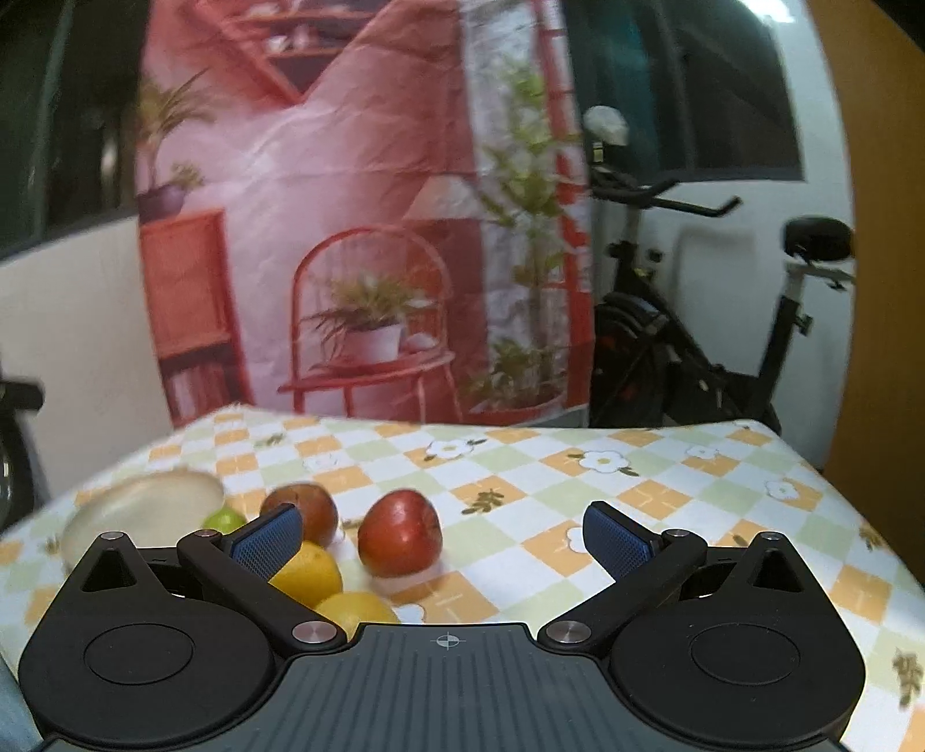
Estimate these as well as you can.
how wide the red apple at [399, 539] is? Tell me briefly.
It measures about 59 millimetres.

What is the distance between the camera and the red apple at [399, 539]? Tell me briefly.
274 millimetres or so.

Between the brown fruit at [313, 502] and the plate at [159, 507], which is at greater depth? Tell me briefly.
It would be the plate.

